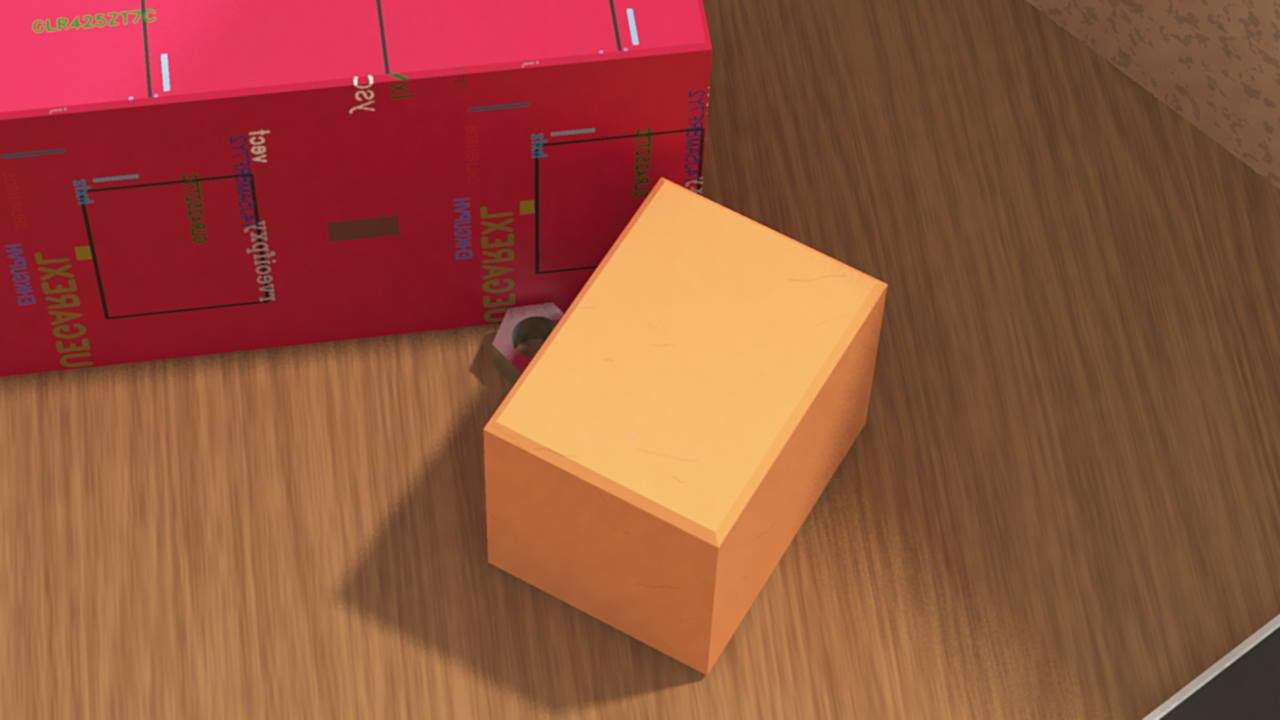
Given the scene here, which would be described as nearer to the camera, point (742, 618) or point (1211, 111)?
point (742, 618)

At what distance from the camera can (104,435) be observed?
0.518 metres

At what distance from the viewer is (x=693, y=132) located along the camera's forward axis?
1.619ft

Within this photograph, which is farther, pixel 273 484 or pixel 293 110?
pixel 273 484

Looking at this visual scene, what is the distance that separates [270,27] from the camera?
476 mm

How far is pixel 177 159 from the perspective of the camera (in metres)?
0.480

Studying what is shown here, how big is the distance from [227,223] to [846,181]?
113 millimetres

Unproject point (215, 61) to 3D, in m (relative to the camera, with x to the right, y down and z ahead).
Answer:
(-0.063, -0.044, 0.472)

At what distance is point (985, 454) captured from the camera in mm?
520

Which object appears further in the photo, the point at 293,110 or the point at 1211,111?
the point at 1211,111

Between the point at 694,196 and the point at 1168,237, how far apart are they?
0.096m

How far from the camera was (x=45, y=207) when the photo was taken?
486mm

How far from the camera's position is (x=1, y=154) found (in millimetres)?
473

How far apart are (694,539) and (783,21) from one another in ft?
0.449

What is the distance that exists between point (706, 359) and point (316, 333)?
79mm

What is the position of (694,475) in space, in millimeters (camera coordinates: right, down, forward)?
(8, 17, 466)

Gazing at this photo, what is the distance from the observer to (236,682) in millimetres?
494

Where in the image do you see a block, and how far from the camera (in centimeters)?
(681, 423), 47.1 centimeters
